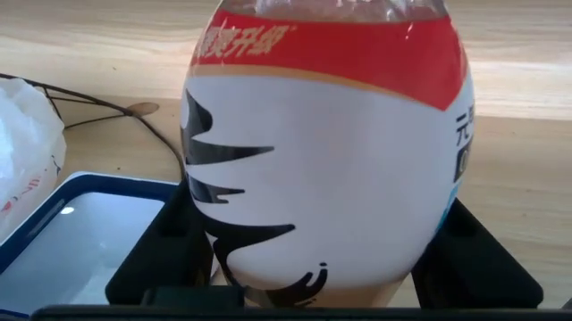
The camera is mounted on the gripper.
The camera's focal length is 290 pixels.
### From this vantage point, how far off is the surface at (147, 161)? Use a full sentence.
The depth of the surface at (147, 161) is 12.9 inches.

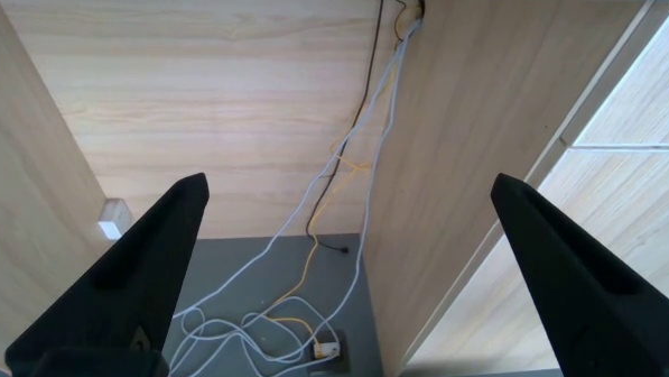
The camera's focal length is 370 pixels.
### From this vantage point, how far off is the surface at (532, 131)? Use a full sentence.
The depth of the surface at (532, 131) is 15.9 inches.

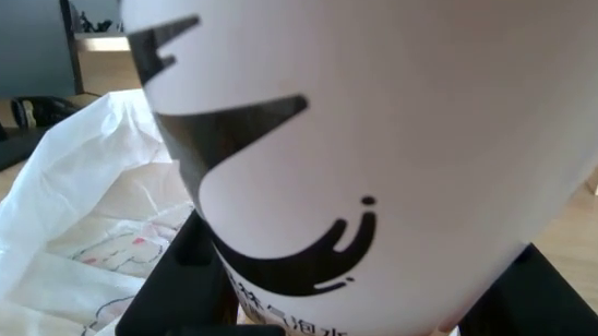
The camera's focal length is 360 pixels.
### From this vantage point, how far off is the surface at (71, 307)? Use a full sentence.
The depth of the surface at (71, 307) is 11.5 inches.

